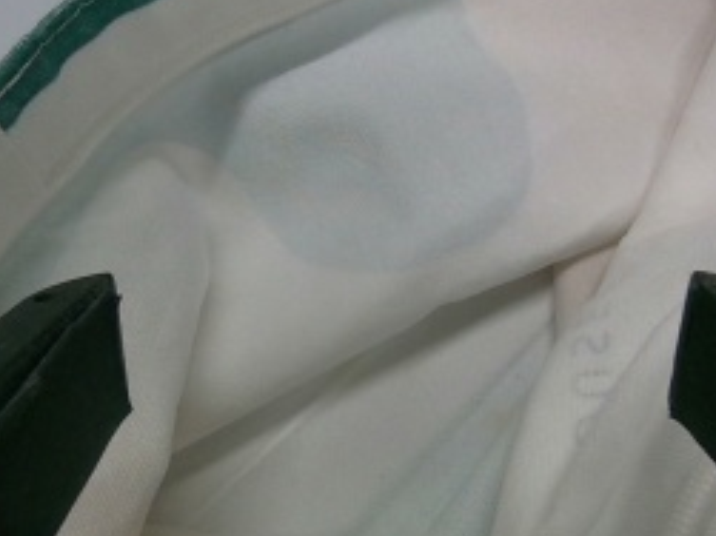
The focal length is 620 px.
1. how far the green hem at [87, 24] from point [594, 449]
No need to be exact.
Straight line: 6 in.
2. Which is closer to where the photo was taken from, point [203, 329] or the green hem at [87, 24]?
It's the green hem at [87, 24].
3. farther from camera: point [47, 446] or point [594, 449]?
I'd go with point [594, 449].
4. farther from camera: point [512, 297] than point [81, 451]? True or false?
true
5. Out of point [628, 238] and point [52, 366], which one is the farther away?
Point [628, 238], by depth.
